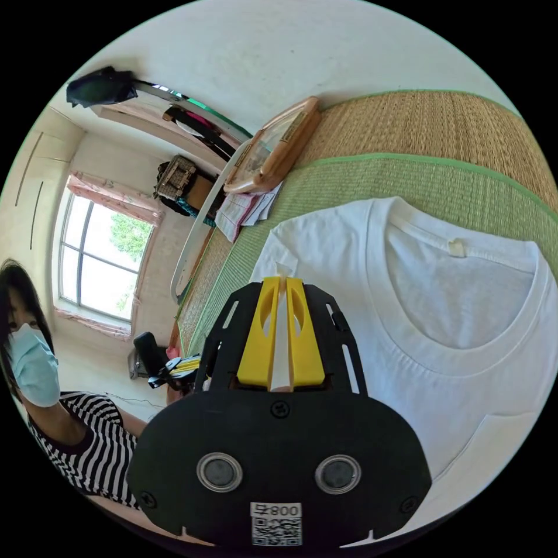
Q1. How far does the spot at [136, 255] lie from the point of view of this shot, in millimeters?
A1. 2608mm

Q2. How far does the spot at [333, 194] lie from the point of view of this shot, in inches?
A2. 11.2in

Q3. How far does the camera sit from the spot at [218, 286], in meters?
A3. 0.568m

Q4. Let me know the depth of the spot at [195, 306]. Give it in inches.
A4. 28.2in

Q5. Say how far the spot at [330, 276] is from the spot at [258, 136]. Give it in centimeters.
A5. 82.7cm

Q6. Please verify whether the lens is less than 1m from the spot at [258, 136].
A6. yep

